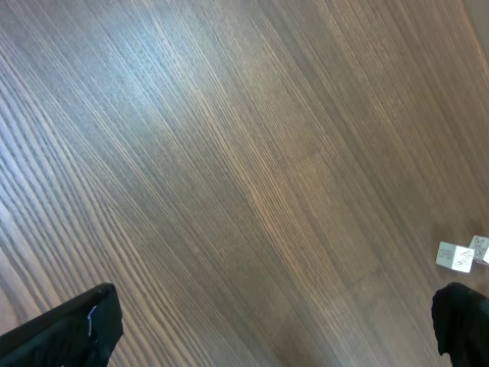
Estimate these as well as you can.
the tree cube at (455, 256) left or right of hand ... right
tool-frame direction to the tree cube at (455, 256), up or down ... down
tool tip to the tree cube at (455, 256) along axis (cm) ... 26
